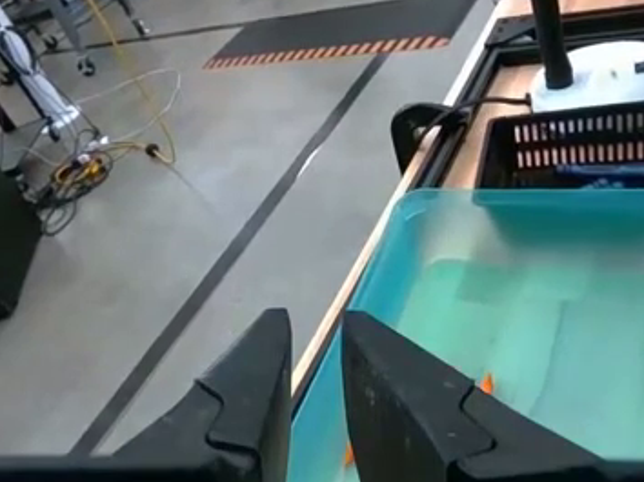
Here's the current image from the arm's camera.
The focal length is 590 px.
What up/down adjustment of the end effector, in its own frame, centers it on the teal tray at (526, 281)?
The gripper's vertical error to the teal tray at (526, 281), expressed in its own frame, is 125 mm down.
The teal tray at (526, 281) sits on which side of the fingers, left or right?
To bring the tool in line with the teal tray, nudge it right.
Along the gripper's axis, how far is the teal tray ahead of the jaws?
Along the gripper's pointing direction, the teal tray lies ahead of the fingertips by 298 mm.
